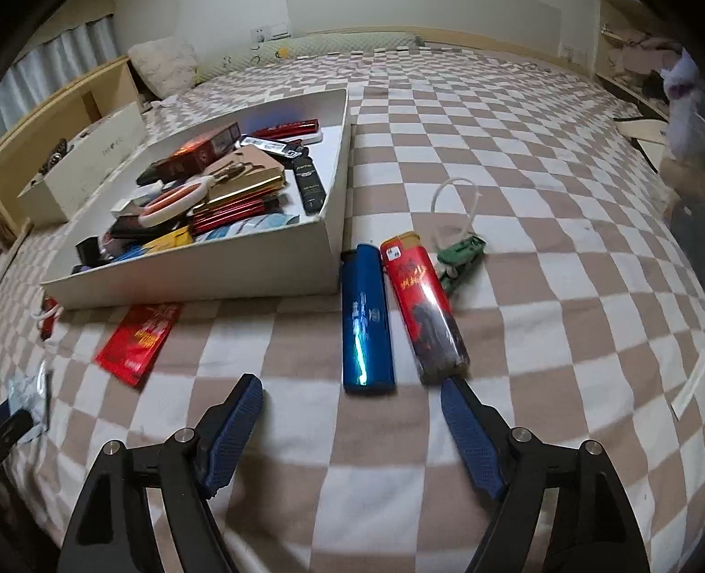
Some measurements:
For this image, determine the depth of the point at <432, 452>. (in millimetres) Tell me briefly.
Around 93 millimetres.

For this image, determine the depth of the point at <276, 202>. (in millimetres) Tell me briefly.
Around 183 millimetres.

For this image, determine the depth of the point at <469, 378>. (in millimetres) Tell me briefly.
Around 110 millimetres.

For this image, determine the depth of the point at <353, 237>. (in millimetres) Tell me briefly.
Around 174 millimetres.

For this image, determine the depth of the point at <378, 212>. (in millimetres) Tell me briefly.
Around 186 millimetres.

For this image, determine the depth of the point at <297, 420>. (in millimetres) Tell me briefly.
Around 108 millimetres.

